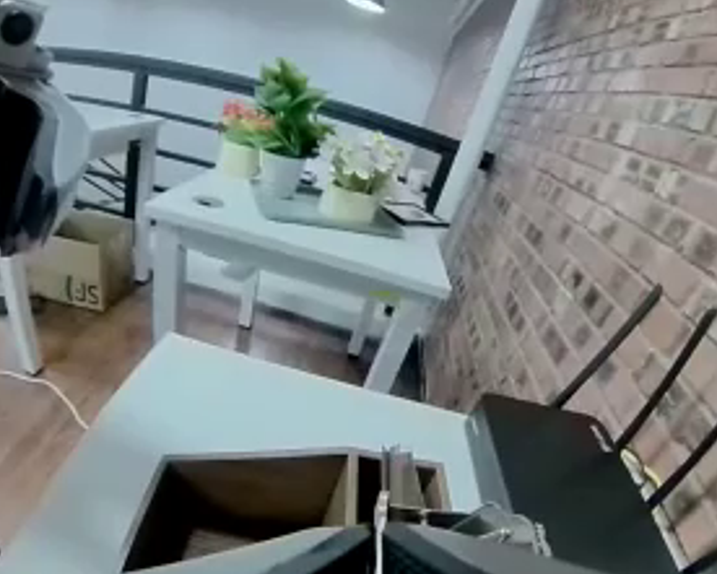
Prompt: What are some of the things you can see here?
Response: Potted plants, white tables, a brick wall, a cardboard box, a black device with antennas

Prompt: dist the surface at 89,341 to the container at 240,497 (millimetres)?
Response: 1406 millimeters.

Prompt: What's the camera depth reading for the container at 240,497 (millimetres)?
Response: 216 millimeters.

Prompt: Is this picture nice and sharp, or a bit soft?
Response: It's a bit soft and blurry, though the room is brightly lit.

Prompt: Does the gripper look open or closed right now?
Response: It looks closed, or nearly so

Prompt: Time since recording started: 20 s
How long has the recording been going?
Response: 20 seconds

